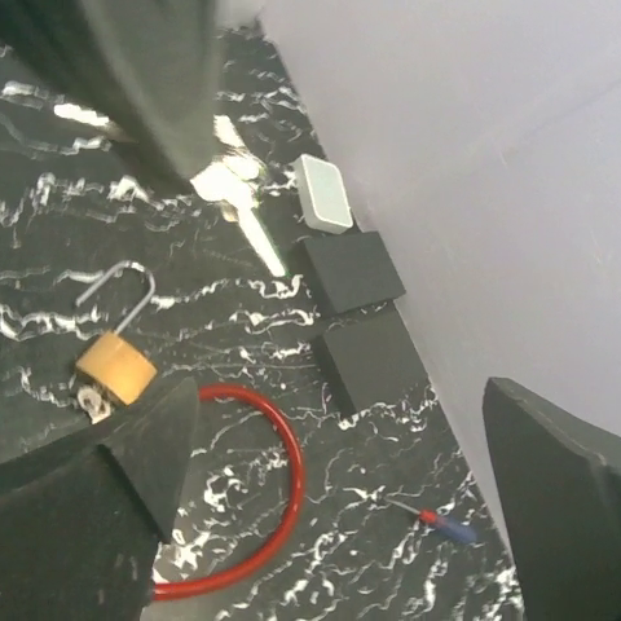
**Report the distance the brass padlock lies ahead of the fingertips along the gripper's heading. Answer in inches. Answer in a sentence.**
Along the gripper's pointing direction, the brass padlock lies ahead of the fingertips by 7.6 in.

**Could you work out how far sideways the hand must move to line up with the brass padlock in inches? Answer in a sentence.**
The left/right displacement of the brass padlock relative to the tool tip is 7.4 in left.

